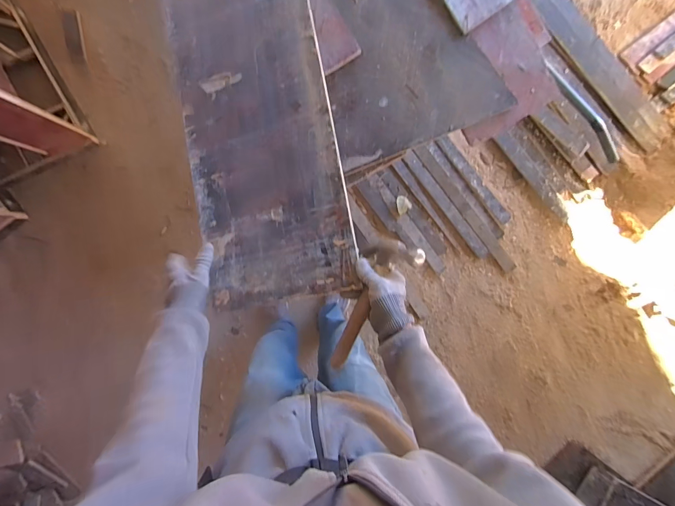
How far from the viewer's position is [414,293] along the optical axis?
1493 millimetres

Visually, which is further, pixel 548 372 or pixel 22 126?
pixel 548 372

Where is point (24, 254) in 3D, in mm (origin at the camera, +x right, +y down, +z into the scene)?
(-1243, 6, 1384)

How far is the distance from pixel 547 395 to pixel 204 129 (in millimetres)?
1680

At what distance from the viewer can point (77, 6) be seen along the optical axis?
1.367 meters

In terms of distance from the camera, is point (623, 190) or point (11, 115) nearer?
point (11, 115)

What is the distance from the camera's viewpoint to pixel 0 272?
54.09 inches

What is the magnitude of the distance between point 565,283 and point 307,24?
4.831 feet

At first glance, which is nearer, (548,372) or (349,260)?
(349,260)

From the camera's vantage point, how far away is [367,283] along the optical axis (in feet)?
1.939

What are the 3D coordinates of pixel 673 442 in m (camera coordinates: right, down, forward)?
(1.475, 0.832, 1.528)

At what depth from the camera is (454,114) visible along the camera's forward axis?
37.70 inches

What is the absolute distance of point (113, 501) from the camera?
32.2 centimetres

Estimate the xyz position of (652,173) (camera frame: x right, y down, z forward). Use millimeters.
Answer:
(1347, -340, 1490)

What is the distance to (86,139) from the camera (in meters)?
1.318

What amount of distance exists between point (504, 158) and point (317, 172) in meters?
1.166

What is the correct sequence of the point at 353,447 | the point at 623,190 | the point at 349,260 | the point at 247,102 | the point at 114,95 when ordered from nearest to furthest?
the point at 353,447, the point at 349,260, the point at 247,102, the point at 114,95, the point at 623,190

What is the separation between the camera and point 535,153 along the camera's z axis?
58.70 inches

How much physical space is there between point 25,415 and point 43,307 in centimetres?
43.6

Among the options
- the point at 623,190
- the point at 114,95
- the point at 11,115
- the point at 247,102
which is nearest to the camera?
the point at 247,102

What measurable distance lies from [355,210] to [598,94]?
1.161 metres

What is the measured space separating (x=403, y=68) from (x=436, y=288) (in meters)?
0.888

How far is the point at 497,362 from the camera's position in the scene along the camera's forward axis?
4.965ft
